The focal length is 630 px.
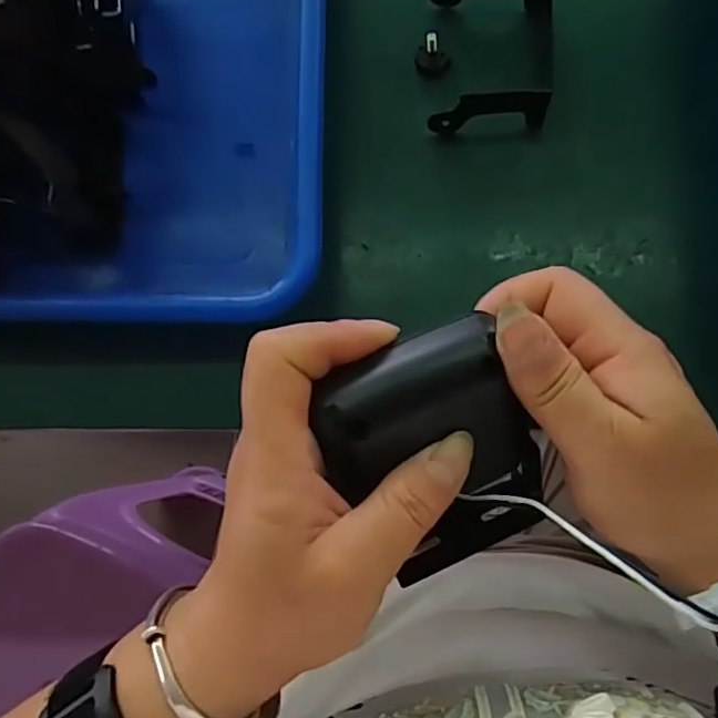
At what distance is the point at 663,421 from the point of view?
18.1cm

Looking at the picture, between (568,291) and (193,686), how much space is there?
0.589ft

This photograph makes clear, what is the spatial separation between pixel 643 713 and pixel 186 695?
0.153m

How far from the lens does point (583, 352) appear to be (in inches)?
7.84

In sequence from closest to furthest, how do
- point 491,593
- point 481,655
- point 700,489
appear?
point 700,489 → point 481,655 → point 491,593

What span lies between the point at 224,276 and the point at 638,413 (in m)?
0.191

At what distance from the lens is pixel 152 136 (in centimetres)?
31.7

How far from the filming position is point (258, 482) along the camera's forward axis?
0.185 metres

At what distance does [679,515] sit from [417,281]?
0.153m

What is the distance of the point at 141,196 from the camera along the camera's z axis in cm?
30.7

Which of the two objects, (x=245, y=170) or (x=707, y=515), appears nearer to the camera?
(x=707, y=515)

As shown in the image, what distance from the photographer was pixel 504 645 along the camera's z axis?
0.278 meters

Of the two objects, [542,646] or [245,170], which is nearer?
[542,646]

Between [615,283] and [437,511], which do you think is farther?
[615,283]

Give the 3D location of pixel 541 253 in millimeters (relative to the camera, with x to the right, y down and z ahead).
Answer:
(82, -47, 283)

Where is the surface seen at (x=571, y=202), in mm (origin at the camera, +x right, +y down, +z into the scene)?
(97, -70, 287)

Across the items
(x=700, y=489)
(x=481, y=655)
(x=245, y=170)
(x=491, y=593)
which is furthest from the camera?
(x=491, y=593)

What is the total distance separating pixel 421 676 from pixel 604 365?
0.164m

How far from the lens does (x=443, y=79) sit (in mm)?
313

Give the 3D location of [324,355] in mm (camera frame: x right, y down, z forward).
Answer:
(-10, -1, 196)

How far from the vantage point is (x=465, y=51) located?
12.33 inches

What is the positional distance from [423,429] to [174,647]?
113mm

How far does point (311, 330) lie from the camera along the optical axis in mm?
197
